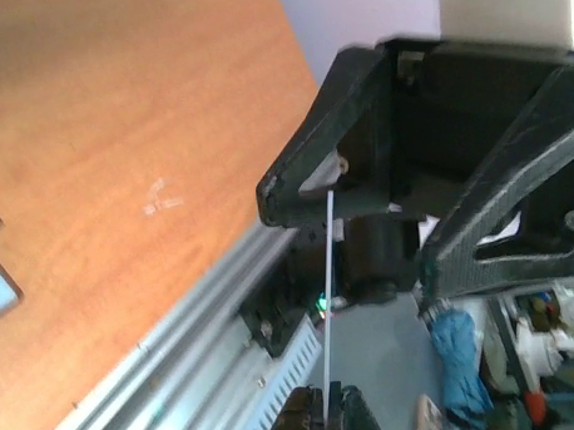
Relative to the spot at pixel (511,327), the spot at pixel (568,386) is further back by 1.760 m.
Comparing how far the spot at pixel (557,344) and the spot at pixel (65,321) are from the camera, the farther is the spot at pixel (557,344).
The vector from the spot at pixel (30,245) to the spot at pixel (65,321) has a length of 0.054 m.
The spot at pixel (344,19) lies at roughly 0.680 m from the camera.
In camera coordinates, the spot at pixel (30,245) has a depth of 0.319 m.
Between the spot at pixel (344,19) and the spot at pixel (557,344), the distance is 1.100 m.
